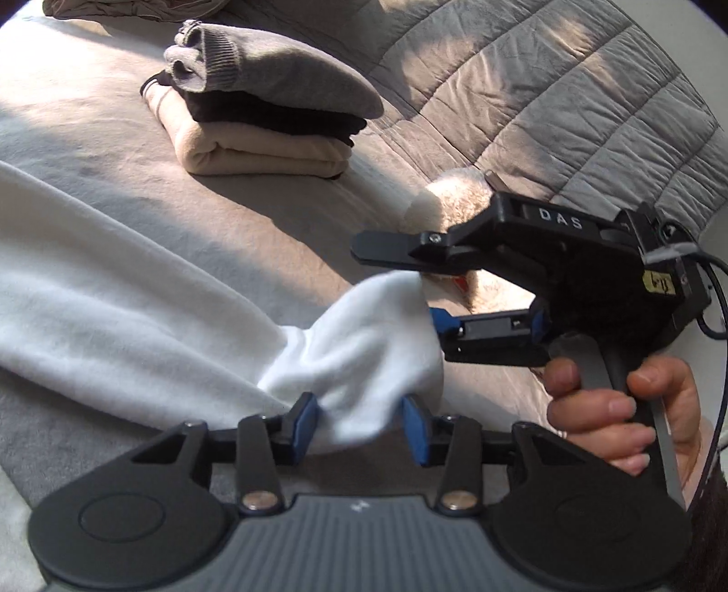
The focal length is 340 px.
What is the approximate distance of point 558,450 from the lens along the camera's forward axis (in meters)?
0.07

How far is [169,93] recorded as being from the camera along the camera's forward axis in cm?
22.3

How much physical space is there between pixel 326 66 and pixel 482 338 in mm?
249

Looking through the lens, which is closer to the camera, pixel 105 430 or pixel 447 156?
pixel 105 430

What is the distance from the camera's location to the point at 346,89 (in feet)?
0.84

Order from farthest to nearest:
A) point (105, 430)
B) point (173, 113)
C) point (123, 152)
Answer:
point (173, 113) → point (123, 152) → point (105, 430)

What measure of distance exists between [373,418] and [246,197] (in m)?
0.21

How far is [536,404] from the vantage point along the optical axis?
33.7 centimetres

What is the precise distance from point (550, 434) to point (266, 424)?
83mm

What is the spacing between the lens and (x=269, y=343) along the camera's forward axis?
167mm

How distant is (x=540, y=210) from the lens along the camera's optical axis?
118mm

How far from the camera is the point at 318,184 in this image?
13.22 inches

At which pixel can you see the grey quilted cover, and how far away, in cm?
(546, 91), 43.1 cm

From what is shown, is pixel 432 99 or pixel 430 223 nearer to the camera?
pixel 430 223

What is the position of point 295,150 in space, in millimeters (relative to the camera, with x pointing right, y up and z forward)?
(-59, 157, 285)

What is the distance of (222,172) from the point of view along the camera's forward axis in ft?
0.83

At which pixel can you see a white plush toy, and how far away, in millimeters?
(460, 201), 379 millimeters

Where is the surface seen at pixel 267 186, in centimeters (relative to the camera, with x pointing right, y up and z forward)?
(-8.1, 11.9, 28.0)

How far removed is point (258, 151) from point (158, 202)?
0.10 meters
